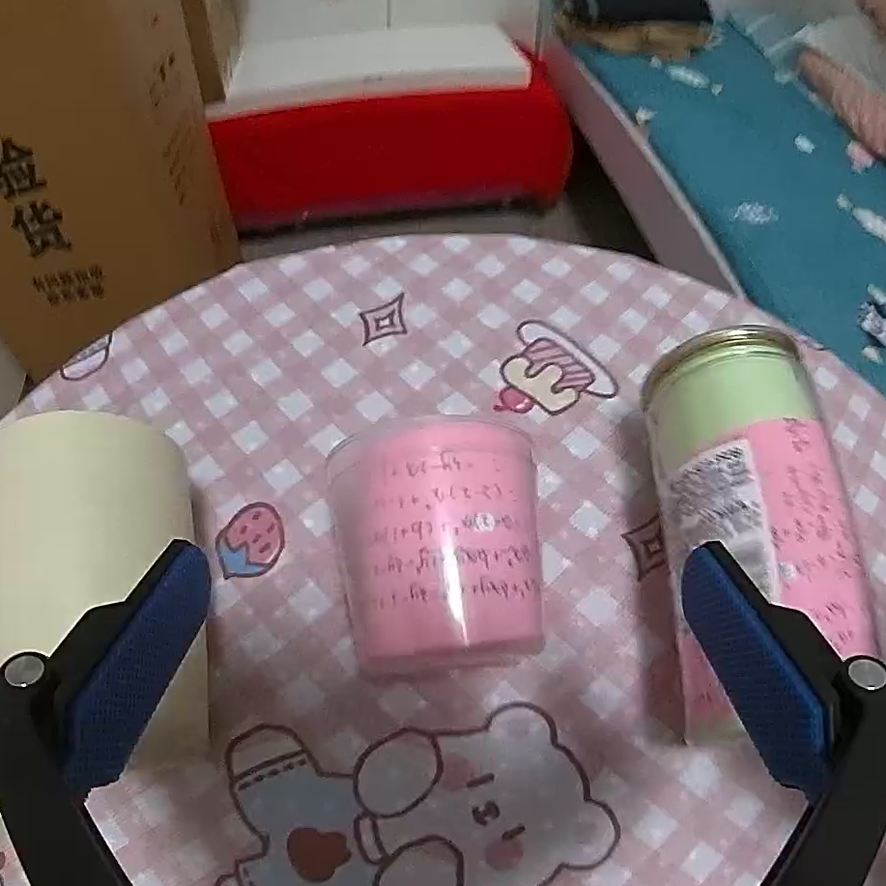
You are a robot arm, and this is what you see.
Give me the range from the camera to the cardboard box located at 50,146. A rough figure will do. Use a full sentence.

The distance between the lens and the cardboard box located at 50,146 is 66 cm.

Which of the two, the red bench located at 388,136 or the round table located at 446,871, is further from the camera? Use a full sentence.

Between the red bench located at 388,136 and the round table located at 446,871, the greater distance from the camera belongs to the red bench.

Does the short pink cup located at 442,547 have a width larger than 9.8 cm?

No.

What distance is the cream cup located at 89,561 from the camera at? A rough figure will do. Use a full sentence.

Relative to the camera, the cream cup located at 89,561 sits at a depth of 14 cm.

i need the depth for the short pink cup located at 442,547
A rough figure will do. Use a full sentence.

The depth of the short pink cup located at 442,547 is 16 cm.

